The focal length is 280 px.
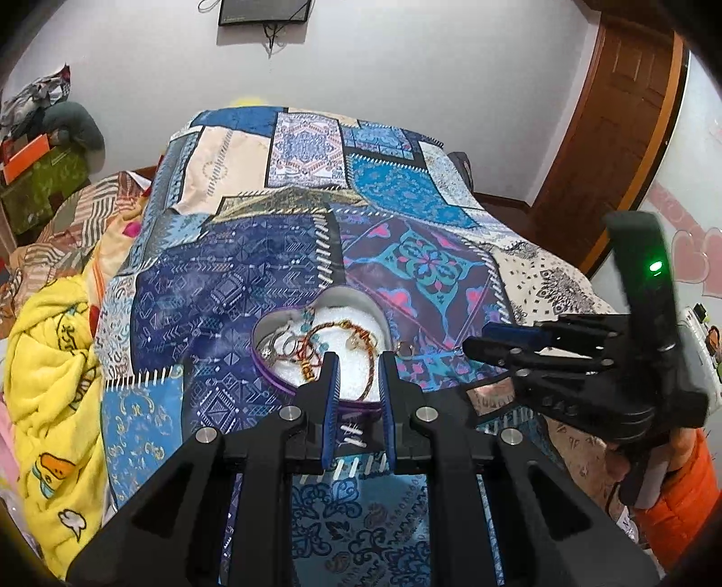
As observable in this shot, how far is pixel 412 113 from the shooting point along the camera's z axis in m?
1.273

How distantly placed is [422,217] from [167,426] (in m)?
0.477

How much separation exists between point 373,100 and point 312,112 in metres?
0.753

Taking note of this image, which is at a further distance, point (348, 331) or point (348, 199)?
point (348, 199)

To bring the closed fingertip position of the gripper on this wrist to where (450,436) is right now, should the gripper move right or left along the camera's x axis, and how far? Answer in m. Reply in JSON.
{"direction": "right", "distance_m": 0.025}

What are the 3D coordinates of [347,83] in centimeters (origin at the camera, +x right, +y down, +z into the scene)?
(-7.3, -101.9, 108.2)

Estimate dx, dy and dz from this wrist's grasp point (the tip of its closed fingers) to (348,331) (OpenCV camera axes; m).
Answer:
(-0.010, -0.005, 0.072)

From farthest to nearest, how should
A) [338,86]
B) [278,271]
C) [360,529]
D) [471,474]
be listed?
[338,86] → [278,271] → [360,529] → [471,474]

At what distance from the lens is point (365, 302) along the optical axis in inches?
8.47

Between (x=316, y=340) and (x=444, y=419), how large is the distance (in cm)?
13.1

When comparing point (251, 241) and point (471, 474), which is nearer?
point (471, 474)

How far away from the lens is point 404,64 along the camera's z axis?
1044mm

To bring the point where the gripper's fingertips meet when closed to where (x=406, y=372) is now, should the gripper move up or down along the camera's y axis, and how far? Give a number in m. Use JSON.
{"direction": "down", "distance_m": 0.031}

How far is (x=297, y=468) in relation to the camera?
2.62 inches

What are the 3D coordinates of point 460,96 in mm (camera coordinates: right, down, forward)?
(559, -1110, 1225)

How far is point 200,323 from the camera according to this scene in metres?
0.192

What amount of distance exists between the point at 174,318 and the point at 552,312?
403 millimetres

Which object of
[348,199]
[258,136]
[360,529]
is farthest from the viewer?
[258,136]

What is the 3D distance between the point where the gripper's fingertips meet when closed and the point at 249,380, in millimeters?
98

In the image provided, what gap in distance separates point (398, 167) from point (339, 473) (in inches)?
25.37

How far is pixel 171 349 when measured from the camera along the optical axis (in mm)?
180

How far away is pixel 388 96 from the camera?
1.179 meters

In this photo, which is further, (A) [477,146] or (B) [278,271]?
(A) [477,146]

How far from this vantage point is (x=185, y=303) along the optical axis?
20.3 centimetres

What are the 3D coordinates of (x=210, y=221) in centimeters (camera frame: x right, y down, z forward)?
(-20.3, -9.3, 32.2)

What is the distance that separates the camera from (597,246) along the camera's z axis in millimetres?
886

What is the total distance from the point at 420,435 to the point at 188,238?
0.294 meters
